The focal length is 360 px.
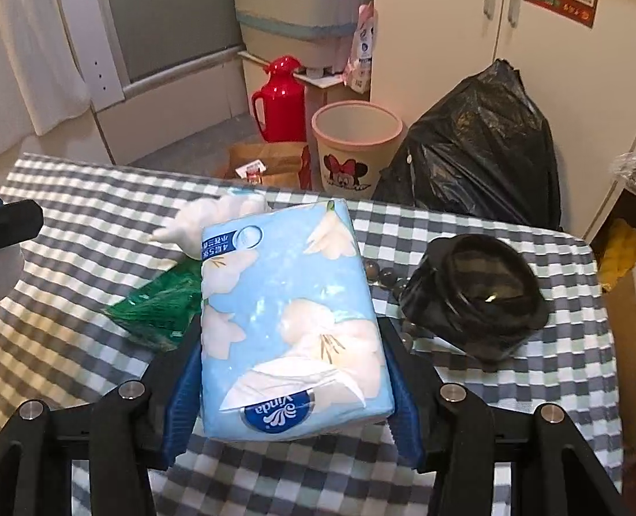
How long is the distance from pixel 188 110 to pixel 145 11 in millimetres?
428

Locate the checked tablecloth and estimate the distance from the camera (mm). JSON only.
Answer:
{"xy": [4, 362], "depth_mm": 165}

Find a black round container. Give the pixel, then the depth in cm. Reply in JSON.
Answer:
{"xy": [481, 293], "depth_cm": 15.6}

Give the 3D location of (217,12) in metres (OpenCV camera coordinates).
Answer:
(-0.342, -0.863, 1.005)

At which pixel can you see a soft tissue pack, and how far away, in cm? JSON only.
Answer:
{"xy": [293, 316], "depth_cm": 9.7}

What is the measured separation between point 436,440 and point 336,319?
0.042m

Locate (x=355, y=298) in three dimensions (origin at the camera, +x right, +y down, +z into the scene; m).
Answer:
(0.011, 0.011, 0.100)

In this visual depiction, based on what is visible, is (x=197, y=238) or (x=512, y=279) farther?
(x=197, y=238)

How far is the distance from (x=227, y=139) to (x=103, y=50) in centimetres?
57.0

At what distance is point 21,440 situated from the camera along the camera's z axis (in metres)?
0.047

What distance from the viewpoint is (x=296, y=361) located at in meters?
0.089

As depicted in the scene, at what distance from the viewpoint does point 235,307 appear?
100 mm

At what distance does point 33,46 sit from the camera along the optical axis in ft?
2.049

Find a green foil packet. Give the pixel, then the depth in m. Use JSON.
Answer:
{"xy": [160, 305], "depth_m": 0.171}

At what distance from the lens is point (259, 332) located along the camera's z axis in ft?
0.313

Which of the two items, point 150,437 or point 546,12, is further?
point 546,12

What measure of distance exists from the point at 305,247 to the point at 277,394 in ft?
0.148

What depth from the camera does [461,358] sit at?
0.593 ft

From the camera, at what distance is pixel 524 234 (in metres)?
0.227

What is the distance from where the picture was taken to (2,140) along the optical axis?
0.741 meters
